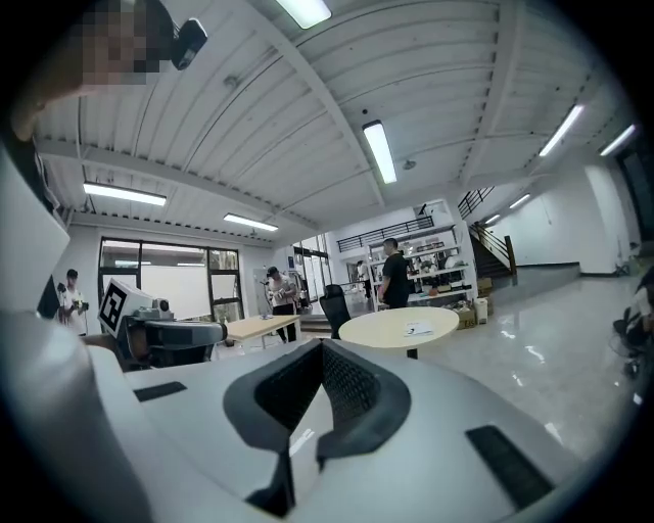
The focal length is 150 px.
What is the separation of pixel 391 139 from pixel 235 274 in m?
4.780

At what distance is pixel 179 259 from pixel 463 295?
6.393 metres

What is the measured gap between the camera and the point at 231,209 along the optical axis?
2.775m

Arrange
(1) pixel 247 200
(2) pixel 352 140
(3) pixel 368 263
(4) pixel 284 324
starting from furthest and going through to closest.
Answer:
(3) pixel 368 263 → (1) pixel 247 200 → (4) pixel 284 324 → (2) pixel 352 140

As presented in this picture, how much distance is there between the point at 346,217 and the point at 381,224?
4.698 meters

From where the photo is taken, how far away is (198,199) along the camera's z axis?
2157mm

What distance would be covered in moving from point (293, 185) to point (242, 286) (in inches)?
128.00

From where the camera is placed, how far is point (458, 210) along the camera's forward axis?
258.7 centimetres

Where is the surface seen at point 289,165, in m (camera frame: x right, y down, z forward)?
(-0.484, -1.431, 1.976)

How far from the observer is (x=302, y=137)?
4.991 feet

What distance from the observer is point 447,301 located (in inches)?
107.68

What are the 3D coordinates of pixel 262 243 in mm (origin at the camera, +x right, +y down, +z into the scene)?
(-2007, -708, 4848)

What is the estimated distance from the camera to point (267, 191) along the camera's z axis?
2.482 m

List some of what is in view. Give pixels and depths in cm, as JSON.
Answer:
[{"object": "small book", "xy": [419, 329], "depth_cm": 88.1}]

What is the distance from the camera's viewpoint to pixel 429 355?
1.579 m

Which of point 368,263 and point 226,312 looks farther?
point 226,312

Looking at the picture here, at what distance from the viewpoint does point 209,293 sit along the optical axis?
135.95 inches

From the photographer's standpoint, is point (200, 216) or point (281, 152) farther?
point (200, 216)
